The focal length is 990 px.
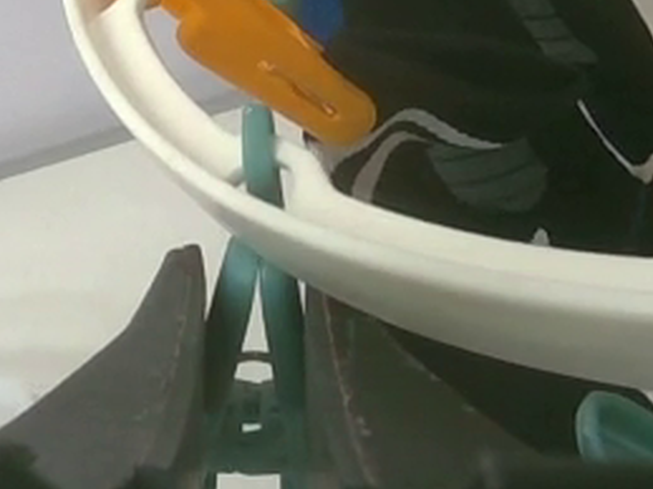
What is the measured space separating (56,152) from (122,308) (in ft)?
0.72

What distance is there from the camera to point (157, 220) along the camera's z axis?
81.9 cm

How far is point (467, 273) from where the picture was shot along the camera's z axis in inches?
4.61

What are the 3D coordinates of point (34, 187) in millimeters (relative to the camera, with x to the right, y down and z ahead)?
(-281, -54, 926)

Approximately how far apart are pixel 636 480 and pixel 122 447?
0.168 ft

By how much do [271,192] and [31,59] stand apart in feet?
2.43

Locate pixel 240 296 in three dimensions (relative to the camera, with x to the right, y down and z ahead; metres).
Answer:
(-0.011, 0.006, 0.126)

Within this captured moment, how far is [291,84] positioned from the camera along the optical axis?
22.0 centimetres

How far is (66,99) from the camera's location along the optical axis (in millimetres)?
862

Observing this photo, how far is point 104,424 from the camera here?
8.3 cm

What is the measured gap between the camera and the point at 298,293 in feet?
0.42

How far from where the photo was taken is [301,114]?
22.8 centimetres

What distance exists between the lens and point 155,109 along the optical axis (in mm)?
146

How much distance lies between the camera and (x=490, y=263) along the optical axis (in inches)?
4.63

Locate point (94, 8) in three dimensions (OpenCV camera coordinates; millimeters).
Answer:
(-40, -41, 166)
